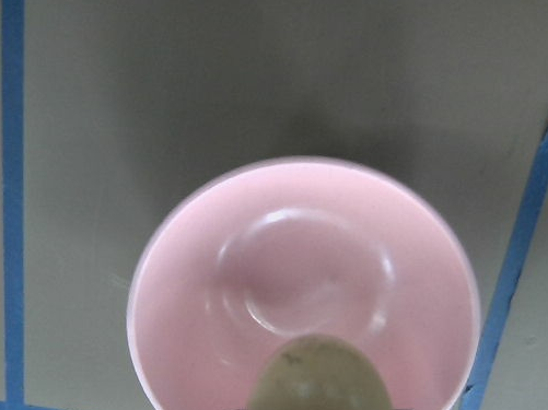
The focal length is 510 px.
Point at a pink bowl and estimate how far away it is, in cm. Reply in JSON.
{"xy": [288, 247], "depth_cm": 23.0}
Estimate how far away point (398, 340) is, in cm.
22.8
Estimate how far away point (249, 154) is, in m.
0.227
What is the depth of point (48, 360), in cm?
25.8
